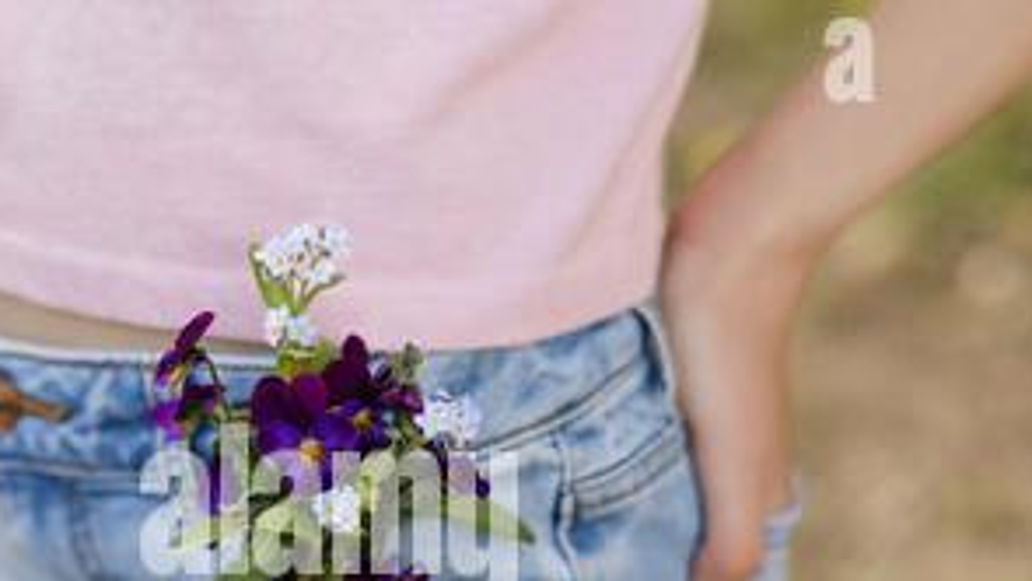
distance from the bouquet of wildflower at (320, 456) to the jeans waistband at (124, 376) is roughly 0.1 m
